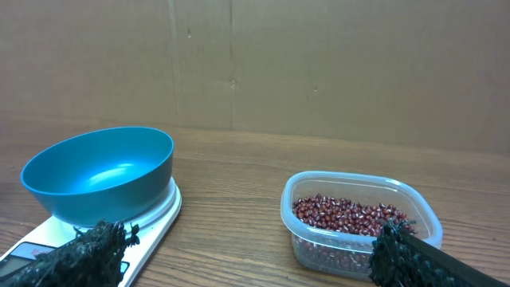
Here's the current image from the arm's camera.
<question>Is the strip of image to the left of the blue bowl at [96, 178] wider than the strip to its right?</question>
<answer>no</answer>
<question>Which way should the blue bowl at [96, 178] be pushed to move it toward the nearest side edge of the photo, right or left?</question>
<answer>left</answer>
